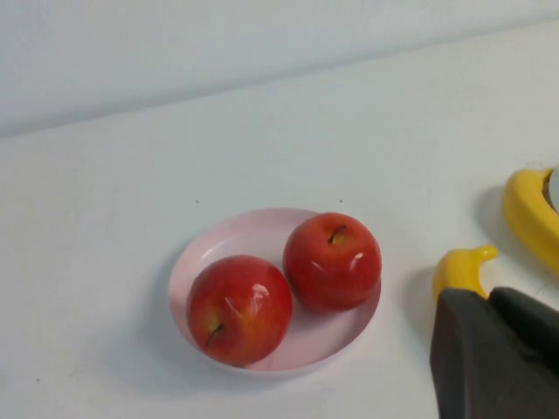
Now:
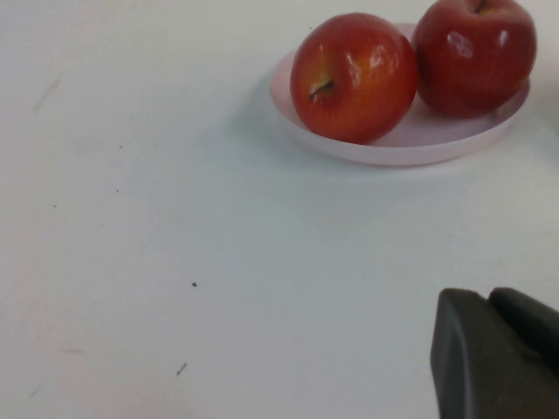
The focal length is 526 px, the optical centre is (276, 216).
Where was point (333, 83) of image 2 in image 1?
[223, 326]
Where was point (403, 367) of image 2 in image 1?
out of view
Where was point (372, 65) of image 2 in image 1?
[252, 315]
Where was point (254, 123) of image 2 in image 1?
[158, 329]
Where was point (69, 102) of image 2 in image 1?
out of view
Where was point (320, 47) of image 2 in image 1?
[208, 299]
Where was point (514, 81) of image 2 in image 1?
[368, 291]
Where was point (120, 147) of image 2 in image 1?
[35, 377]
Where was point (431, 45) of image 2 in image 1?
[299, 273]
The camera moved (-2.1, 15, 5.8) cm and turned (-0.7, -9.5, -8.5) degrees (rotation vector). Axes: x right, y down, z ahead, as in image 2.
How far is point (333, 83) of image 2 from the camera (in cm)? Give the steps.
In image 1: (223, 326)
Lens distortion: small
Corrected for the turn = (223, 326) rotated by (0.7, 9.5, 8.5) degrees = (295, 316)
Parallax in y = 316 - 83 = 233 px
Pixels from centre = 316 - 216 = 100 px
Depth = (focal length * move down - pixels from centre * move ahead) / parallax = (526 * 15 - 100 * 5.8) / 233 = (7890 - 580) / 233 = 7310 / 233 = 31.4 cm
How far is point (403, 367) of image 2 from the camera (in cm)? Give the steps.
In image 1: out of view, so can't triangulate
Depth by eye ~ 23.9 cm
